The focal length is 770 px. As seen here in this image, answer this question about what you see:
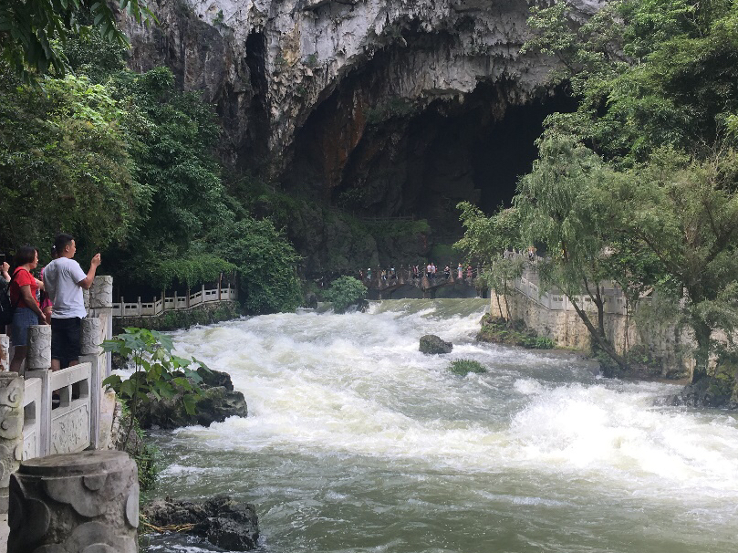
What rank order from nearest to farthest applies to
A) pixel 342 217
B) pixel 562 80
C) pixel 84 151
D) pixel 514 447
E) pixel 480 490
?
pixel 480 490 < pixel 514 447 < pixel 84 151 < pixel 562 80 < pixel 342 217

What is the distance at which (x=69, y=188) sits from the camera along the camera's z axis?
1212 cm

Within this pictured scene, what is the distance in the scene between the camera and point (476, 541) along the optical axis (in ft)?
23.8

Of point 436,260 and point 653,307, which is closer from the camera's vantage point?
point 653,307

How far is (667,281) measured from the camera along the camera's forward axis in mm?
14898

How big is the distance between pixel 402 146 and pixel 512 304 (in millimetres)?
14863

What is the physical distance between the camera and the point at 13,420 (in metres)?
3.10

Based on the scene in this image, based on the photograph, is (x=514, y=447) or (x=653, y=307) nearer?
(x=514, y=447)

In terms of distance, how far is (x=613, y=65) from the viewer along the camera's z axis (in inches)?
952

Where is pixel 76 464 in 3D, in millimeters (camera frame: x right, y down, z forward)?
(-792, 507, 2159)

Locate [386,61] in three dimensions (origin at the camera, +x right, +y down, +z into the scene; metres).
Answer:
(0.75, -9.33, 32.98)

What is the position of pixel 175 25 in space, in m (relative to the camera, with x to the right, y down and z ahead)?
(-7.11, -9.25, 28.06)

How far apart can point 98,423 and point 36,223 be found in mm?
7249

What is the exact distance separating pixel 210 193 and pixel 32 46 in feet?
61.7

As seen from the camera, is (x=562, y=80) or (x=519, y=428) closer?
(x=519, y=428)

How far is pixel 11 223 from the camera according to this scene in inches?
498

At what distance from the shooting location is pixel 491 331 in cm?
2327

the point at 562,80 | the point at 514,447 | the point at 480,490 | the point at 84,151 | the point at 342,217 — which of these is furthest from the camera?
the point at 342,217

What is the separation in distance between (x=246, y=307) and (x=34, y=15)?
2473cm

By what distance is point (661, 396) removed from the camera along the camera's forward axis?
46.1 ft

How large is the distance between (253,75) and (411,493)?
2529cm

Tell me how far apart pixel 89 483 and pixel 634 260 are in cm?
1487

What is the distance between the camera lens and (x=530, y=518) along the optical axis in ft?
25.8
